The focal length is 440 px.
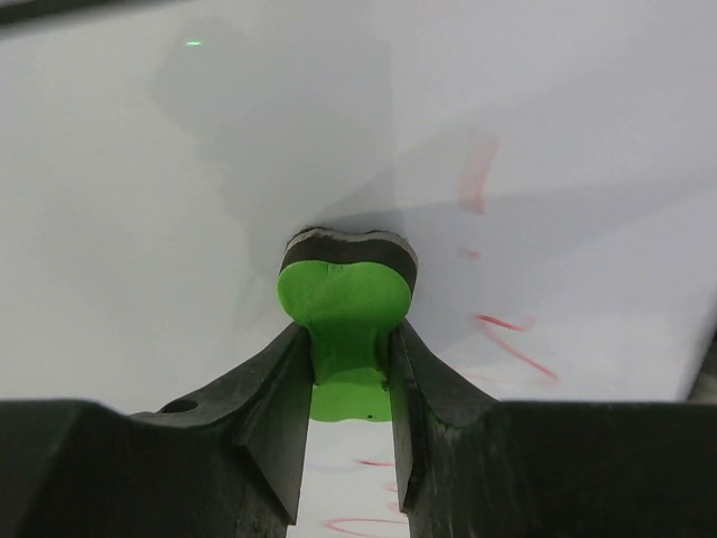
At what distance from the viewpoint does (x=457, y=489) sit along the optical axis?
0.051m

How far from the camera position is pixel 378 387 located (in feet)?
0.443

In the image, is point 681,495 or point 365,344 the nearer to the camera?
point 681,495

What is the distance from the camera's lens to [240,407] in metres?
0.072

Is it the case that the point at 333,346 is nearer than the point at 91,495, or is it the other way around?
the point at 91,495

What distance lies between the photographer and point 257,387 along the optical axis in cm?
8.4

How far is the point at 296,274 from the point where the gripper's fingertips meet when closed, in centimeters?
3.9

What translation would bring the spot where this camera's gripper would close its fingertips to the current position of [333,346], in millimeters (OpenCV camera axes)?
(-4, 4, -23)

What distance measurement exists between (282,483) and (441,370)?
3.9 cm

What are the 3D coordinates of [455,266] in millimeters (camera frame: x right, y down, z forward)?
(32, 0, 159)

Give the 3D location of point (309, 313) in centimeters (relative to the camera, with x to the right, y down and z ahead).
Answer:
(-1.6, 1.3, 12.0)

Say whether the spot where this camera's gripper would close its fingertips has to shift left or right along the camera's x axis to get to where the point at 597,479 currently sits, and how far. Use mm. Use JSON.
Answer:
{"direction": "right", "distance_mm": 21}

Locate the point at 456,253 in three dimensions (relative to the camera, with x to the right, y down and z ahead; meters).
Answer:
(0.031, -0.005, 0.156)

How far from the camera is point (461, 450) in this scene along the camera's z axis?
0.045 m

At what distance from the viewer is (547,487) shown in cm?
3.0

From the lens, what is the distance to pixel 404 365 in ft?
0.325

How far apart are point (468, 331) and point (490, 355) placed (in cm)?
1.9

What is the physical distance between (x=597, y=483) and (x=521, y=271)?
5.51 inches

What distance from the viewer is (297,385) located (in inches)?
3.93

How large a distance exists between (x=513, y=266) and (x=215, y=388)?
116mm

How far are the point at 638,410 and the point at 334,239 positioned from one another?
0.324 feet

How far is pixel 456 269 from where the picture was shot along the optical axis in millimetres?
160

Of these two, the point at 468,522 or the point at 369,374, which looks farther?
the point at 369,374

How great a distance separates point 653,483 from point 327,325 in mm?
97
